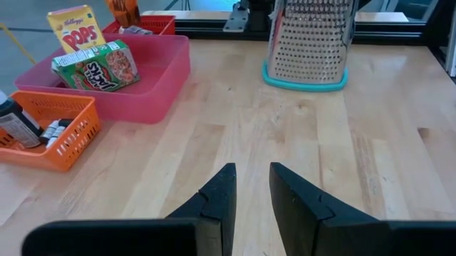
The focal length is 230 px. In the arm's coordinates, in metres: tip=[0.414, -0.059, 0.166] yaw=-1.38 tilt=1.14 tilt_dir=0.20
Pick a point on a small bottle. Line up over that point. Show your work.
Small bottle: at (19, 124)
Where the gripper would land: below the picture
Offset right in the picture ≈ -0.316 m
Offset up in the picture ≈ 0.175 m
Picture right, in the arm's axes = (cos(yaw), sin(yaw)) = (cos(-1.38), sin(-1.38)) = (0.190, -0.982)
Picture up, in the arm's axes = (-sin(yaw), cos(yaw)) = (0.982, 0.190)
Move = offset right × picture right + offset up × picture up = -0.316 × (0.190, -0.982) + 0.175 × (0.982, 0.190) = (0.112, 0.344) m
New position = tip + move = (0.414, -0.059) + (0.112, 0.344) = (0.526, 0.285) m
Length of the move = √(0.112² + 0.344²) = 0.362 m
Lined up already (within 0.02 m)? 0.362 ≥ 0.02, so no
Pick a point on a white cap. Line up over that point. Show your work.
White cap: at (3, 97)
Where the gripper would land: below the picture
Offset right in the picture ≈ -0.319 m
Offset up in the picture ≈ 0.189 m
Picture right, in the arm's axes = (cos(yaw), sin(yaw)) = (cos(-1.38), sin(-1.38)) = (0.190, -0.982)
Picture up, in the arm's axes = (-sin(yaw), cos(yaw)) = (0.982, 0.190)
Move = offset right × picture right + offset up × picture up = -0.319 × (0.190, -0.982) + 0.189 × (0.982, 0.190) = (0.125, 0.349) m
New position = tip + move = (0.414, -0.059) + (0.125, 0.349) = (0.539, 0.290) m
Length of the move = √(0.125² + 0.349²) = 0.371 m
Lined up already (within 0.02 m)? 0.371 ≥ 0.02, so no
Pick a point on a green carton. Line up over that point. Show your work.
Green carton: at (97, 68)
Where the gripper would land: below the picture
Offset right in the picture ≈ -0.246 m
Offset up in the picture ≈ 0.298 m
Picture right, in the arm's axes = (cos(yaw), sin(yaw)) = (cos(-1.38), sin(-1.38)) = (0.190, -0.982)
Picture up, in the arm's axes = (-sin(yaw), cos(yaw)) = (0.982, 0.190)
Move = offset right × picture right + offset up × picture up = -0.246 × (0.190, -0.982) + 0.298 × (0.982, 0.190) = (0.246, 0.298) m
New position = tip + move = (0.414, -0.059) + (0.246, 0.298) = (0.660, 0.239) m
Length of the move = √(0.246² + 0.298²) = 0.386 m
Lined up already (within 0.02 m)? 0.386 ≥ 0.02, so no
